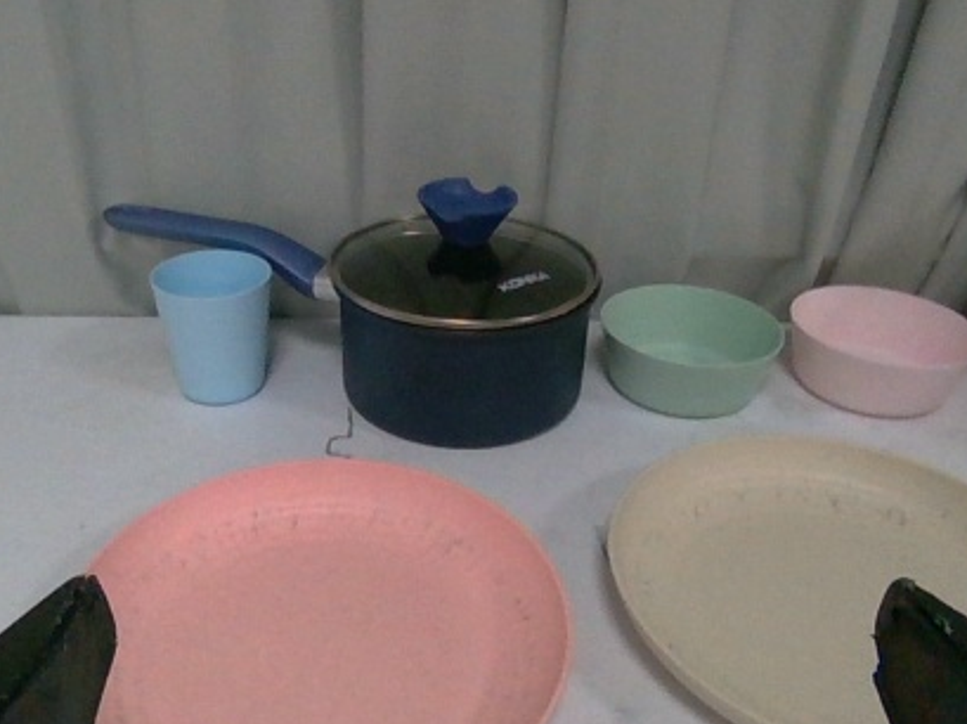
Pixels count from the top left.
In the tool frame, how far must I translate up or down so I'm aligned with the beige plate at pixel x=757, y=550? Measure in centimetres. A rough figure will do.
Down by 25 cm.
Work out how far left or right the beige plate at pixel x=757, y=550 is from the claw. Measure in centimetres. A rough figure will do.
Right by 19 cm.
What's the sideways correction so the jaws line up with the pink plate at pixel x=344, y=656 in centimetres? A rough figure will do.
Left by 3 cm.
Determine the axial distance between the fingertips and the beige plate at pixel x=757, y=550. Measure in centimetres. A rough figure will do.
About 31 cm.
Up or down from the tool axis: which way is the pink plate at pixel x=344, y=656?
Down.
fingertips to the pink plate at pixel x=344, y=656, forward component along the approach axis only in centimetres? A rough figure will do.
About 24 cm.
